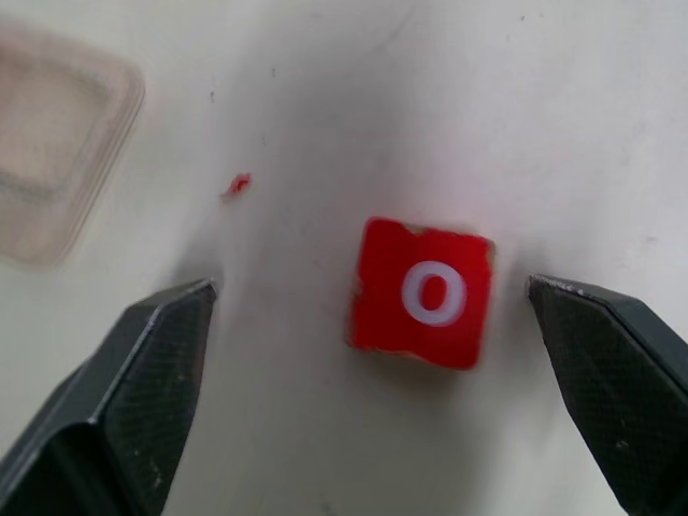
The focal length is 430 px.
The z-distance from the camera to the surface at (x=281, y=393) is 103 millimetres.
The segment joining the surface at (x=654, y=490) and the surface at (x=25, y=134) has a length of 160 millimetres.
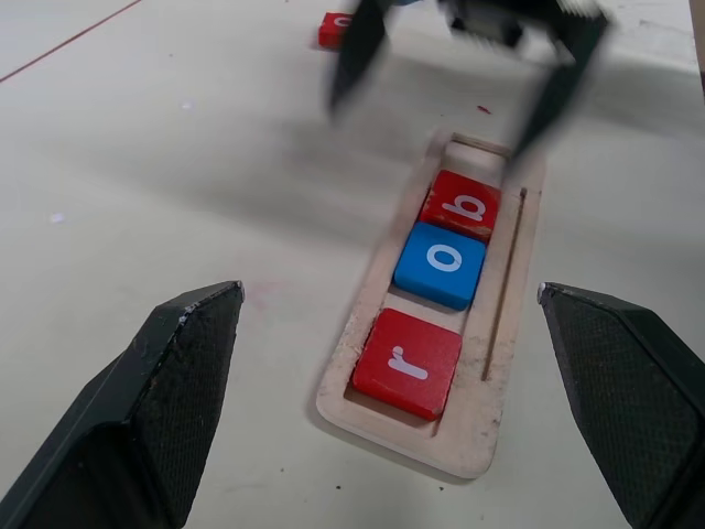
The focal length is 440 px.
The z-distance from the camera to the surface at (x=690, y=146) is 248 millimetres.
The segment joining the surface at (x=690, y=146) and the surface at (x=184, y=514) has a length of 307 millimetres.
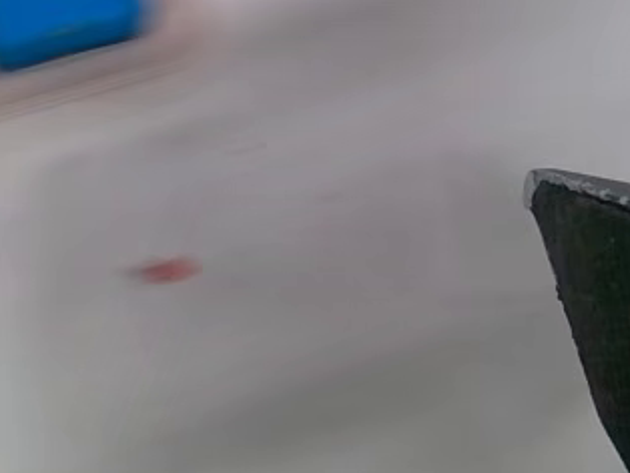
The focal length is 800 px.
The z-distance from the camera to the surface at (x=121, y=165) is 145 millimetres.
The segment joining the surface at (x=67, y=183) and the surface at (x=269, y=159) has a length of 38 millimetres.
